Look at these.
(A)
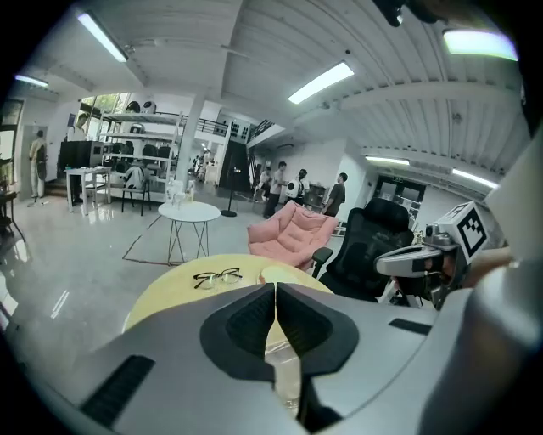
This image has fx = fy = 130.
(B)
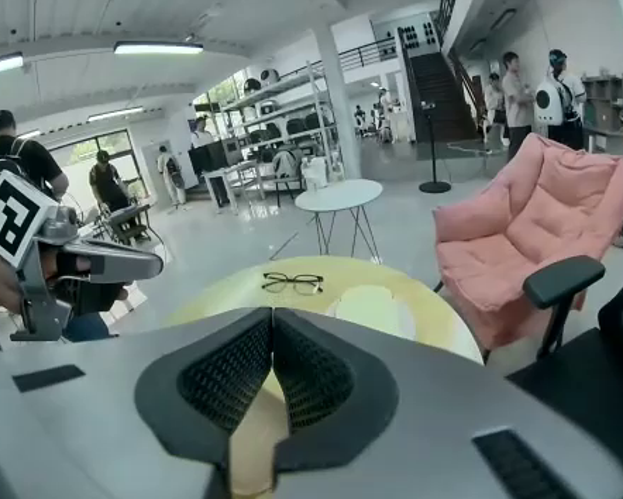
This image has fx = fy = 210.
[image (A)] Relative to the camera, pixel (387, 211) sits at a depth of 74.5 centimetres.
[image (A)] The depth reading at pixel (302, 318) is 7.5 centimetres.
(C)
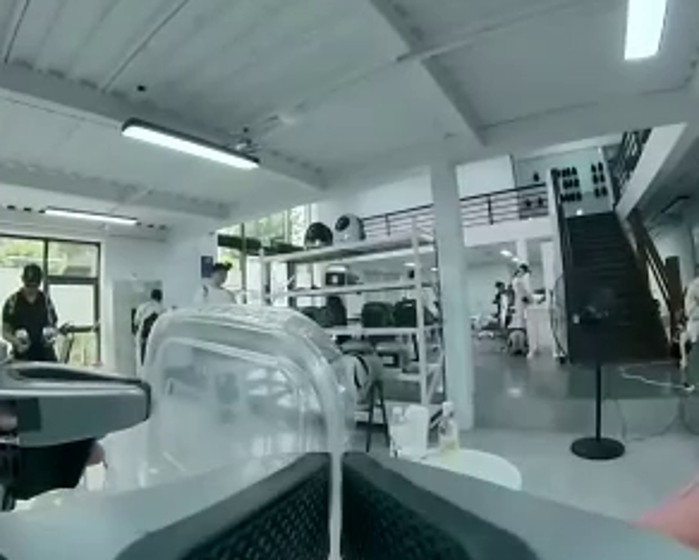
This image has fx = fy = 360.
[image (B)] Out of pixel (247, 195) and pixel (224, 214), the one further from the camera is pixel (247, 195).
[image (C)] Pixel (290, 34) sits 194.3 centimetres from the camera.
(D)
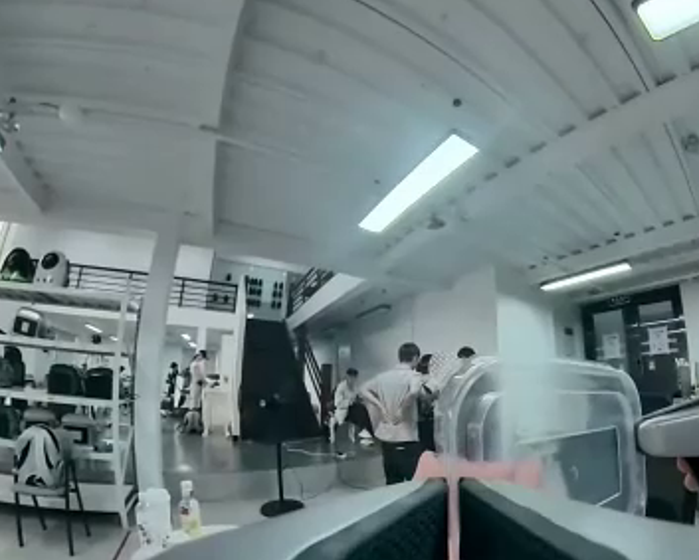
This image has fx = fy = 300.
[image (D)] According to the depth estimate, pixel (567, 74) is 124.6 centimetres from the camera.
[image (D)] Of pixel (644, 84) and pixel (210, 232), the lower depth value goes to pixel (644, 84).
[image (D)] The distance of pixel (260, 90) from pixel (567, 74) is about 178.5 centimetres.
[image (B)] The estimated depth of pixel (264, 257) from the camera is 209.7 centimetres.
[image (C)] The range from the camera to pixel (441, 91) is 235.0 centimetres.
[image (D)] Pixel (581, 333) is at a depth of 389.2 centimetres.
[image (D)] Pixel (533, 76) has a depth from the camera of 134.3 centimetres.
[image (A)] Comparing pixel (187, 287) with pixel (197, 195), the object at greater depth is pixel (197, 195).
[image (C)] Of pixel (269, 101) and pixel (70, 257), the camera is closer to pixel (269, 101).
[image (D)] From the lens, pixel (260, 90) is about 181.2 centimetres away.
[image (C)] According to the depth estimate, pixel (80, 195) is 365.3 centimetres from the camera.
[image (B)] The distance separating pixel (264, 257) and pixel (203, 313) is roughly 166.9 centimetres.
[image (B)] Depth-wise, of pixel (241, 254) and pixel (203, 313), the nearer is pixel (203, 313).
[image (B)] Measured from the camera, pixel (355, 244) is 198.1 centimetres away.
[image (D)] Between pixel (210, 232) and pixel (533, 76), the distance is 313.7 centimetres.
